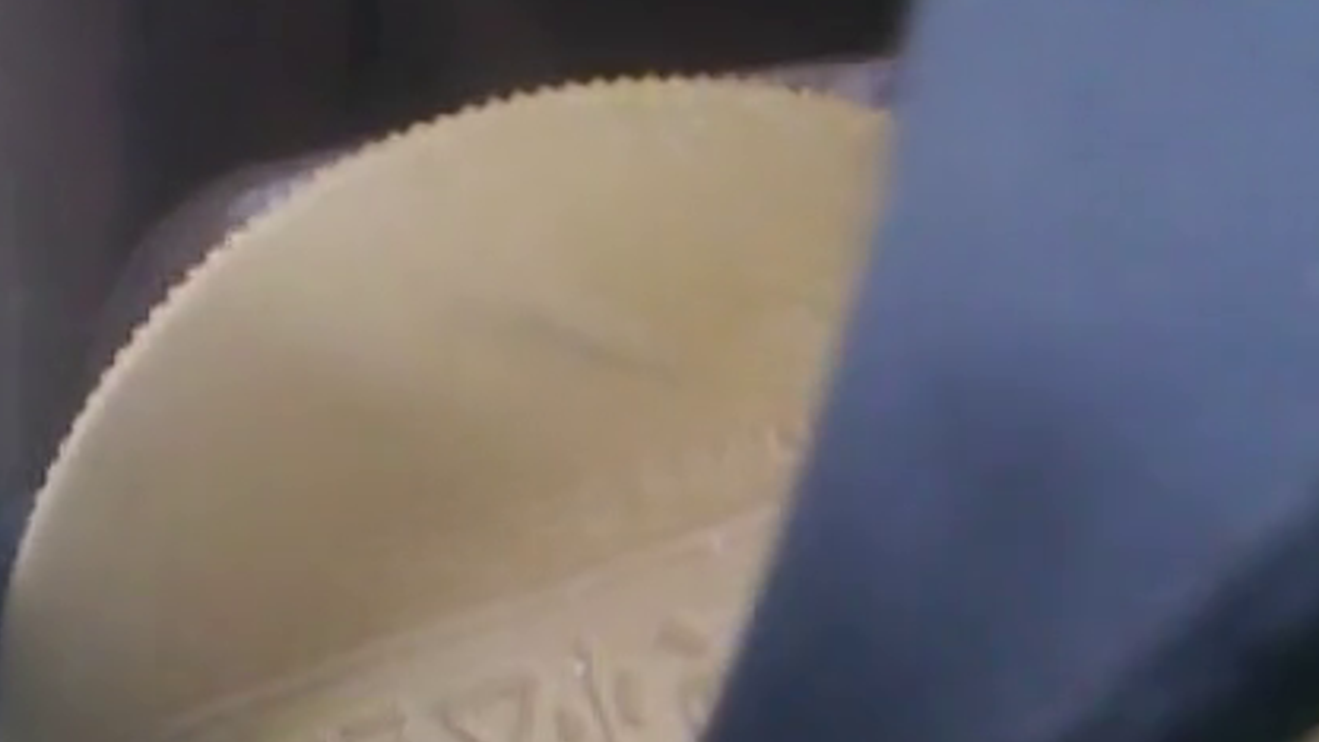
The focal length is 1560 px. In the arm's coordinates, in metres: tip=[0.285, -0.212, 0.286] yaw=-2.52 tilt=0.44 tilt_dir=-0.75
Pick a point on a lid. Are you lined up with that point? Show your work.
Lid: pixel (442, 461)
Where the gripper would land: (679, 611)
Gap right in the picture ≈ -0.012 m
Gap up in the picture ≈ 0.014 m
Picture right, in the arm's axes = (cos(yaw), sin(yaw)) = (cos(-2.52), sin(-2.52)) = (-0.813, -0.582)
Picture up, in the arm's axes = (-sin(yaw), cos(yaw)) = (0.582, -0.813)
Move = gap right × picture right + gap up × picture up = -0.012 × (-0.813, -0.582) + 0.014 × (0.582, -0.813) = (0.018, -0.004) m
Goal = tip + move = (0.285, -0.212) + (0.018, -0.004) = (0.303, -0.216) m
Distance to move = √(0.018² + (-0.004)²) = 0.018 m
Lined up (within 0.02 m)? 0.018 < 0.02, so yes
